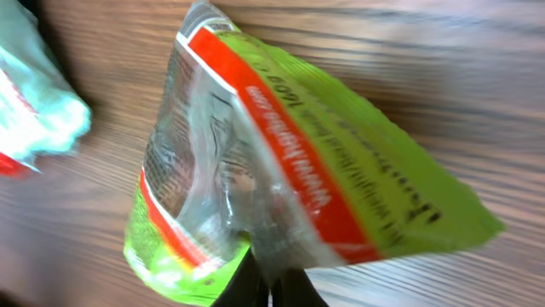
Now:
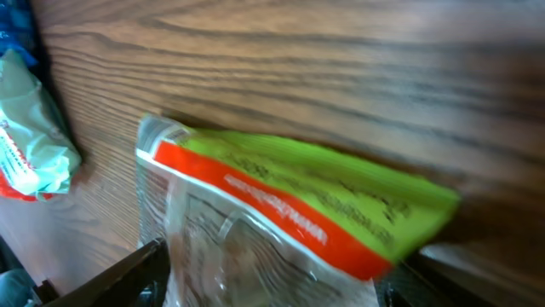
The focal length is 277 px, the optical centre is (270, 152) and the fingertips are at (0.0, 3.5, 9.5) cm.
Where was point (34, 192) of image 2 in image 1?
[26, 153]
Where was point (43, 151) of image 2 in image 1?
[44, 93]
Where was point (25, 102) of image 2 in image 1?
[18, 31]
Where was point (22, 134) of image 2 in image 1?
[18, 69]
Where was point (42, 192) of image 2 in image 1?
[37, 152]
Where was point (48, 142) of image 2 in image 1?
[48, 84]
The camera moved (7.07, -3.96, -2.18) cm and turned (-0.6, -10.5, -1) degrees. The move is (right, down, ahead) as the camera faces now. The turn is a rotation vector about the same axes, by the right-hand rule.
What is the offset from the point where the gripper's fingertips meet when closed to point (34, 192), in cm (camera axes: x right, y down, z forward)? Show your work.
Same point in image 1: (26, 153)
Lens distortion: small
Corrected for the turn = (26, 153) rotated by (0.6, 10.5, 1) degrees = (104, 147)
Parallax in x = 104 - 34 = 70 px
Pixels from centre = 104 - 270 = -166 px
Depth = (focal length * move right - pixels from centre * move ahead) / parallax = (277 * 7.07 - (-166) * (-2.18)) / 70 = (1958.39 - 361.88) / 70 = 1596.51 / 70 = 22.8 cm
Right of the camera: about -19.6 cm
Down from the camera: about 3.3 cm
Offset = (right, down, depth) - fingertips = (-19.6, 3.3, 22.8) - (0.0, 3.5, 9.5) = (-19.6, -0.2, 13.3) cm
Between the fingers? no
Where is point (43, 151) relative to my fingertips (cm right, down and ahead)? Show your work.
Same point in image 1: (44, 93)
Lens distortion: small
Corrected for the turn = (44, 93) rotated by (0.6, 10.5, 1) degrees = (119, 94)
Parallax in x = 119 - 43 = 76 px
Pixels from centre = 119 - 270 = -151 px
Depth = (focal length * move right - pixels from centre * move ahead) / parallax = (277 * 7.07 - (-151) * (-2.18)) / 76 = (1958.39 - 329.18) / 76 = 1629.21 / 76 = 21.4 cm
Right of the camera: about -17.8 cm
Down from the camera: about -0.1 cm
Offset = (right, down, depth) - fingertips = (-17.8, -0.1, 21.4) - (0.0, 3.5, 9.5) = (-17.8, -3.6, 11.9) cm
Between the fingers? no
